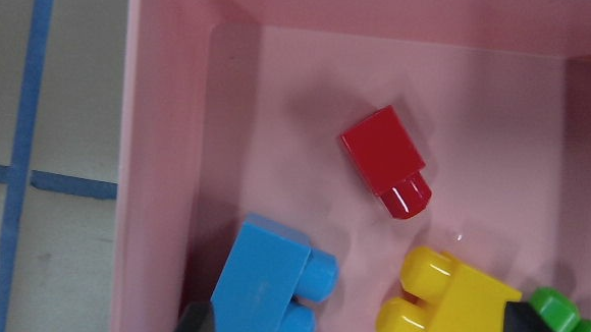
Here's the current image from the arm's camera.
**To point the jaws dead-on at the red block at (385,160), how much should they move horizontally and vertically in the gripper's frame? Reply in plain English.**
It's 2.1 centimetres to the right and 3.3 centimetres up.

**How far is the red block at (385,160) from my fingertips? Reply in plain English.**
It measures 12.2 centimetres.

